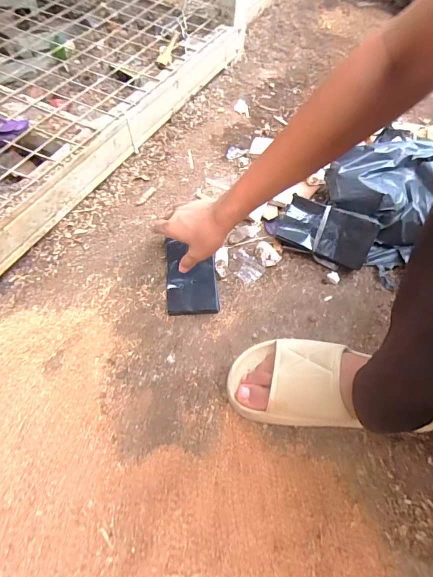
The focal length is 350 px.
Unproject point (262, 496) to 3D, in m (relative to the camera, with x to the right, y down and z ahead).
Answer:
(0.052, 0.236, 0.402)

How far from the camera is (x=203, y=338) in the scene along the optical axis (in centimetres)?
52.9

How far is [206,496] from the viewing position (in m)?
0.391

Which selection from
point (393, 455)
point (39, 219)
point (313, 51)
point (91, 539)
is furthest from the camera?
point (313, 51)

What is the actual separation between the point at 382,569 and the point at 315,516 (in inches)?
3.24

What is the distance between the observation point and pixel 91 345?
504 millimetres

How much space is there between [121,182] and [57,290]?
0.837 feet

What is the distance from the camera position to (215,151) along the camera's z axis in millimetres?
757

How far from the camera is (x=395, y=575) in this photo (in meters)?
0.367

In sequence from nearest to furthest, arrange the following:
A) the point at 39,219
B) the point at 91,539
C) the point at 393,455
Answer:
the point at 91,539
the point at 393,455
the point at 39,219

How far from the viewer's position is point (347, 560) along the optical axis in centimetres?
35.9

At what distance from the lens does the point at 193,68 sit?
782mm

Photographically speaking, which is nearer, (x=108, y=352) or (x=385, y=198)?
(x=108, y=352)

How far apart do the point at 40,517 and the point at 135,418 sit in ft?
0.447

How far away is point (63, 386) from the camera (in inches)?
18.57

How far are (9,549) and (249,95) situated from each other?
95.9 centimetres

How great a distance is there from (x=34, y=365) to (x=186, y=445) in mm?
237

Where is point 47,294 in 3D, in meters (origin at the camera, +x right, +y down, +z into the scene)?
(-0.264, 0.009, 0.552)

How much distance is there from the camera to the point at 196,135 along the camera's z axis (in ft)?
2.534

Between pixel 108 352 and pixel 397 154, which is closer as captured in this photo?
pixel 108 352

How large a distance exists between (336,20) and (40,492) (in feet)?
4.661

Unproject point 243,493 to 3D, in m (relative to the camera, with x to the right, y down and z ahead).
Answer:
(0.031, 0.235, 0.405)
